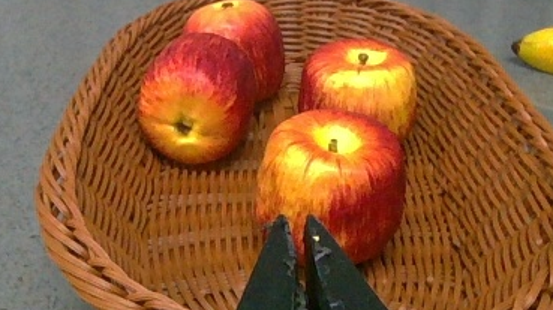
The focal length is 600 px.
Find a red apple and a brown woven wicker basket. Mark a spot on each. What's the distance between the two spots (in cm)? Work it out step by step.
Red apple: at (242, 20), depth: about 37.7 cm
Brown woven wicker basket: at (489, 262), depth: about 26.7 cm
Gap in the image plane: about 16.5 cm
Depth gap = 37.7 - 26.7 = 11.0 cm
Distance = sqrt(gap in the image plane^2 + depth gap^2) = sqrt(16.5^2 + 11.0^2) = 19.8 cm
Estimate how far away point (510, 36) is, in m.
0.56
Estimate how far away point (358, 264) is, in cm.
28.2
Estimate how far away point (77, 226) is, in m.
0.22
